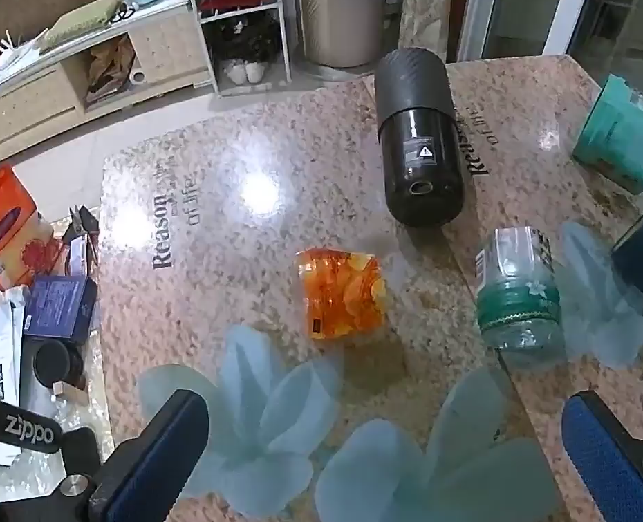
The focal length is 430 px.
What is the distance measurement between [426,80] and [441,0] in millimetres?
1230

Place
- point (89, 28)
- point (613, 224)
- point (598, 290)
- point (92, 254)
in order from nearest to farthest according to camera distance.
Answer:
point (598, 290) < point (613, 224) < point (92, 254) < point (89, 28)

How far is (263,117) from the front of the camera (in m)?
0.455

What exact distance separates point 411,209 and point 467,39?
1.497 meters

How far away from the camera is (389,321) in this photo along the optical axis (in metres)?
0.329

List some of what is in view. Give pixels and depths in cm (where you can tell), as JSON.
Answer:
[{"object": "teal cup", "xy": [629, 140], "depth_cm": 31.3}, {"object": "clear green-banded cup", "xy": [518, 292]}, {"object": "orange patterned cup", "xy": [342, 294], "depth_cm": 28.0}, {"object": "Zippo box", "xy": [17, 426]}, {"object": "black flask", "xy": [420, 143], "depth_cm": 32.6}]

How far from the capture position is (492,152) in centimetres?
40.6

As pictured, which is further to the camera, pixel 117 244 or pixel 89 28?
pixel 89 28

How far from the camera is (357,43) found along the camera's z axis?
1531mm

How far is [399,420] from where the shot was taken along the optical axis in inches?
11.44

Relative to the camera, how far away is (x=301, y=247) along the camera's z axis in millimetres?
369

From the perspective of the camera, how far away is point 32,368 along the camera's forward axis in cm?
61.6

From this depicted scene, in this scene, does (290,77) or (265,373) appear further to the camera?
(290,77)

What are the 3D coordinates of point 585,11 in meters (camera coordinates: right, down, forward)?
(0.638, -0.653, 0.787)

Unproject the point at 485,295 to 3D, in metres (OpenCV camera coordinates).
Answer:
(0.116, 0.025, 0.287)

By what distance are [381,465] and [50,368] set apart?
0.604 meters

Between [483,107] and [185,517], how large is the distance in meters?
0.500

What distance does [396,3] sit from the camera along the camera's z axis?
60.45 inches
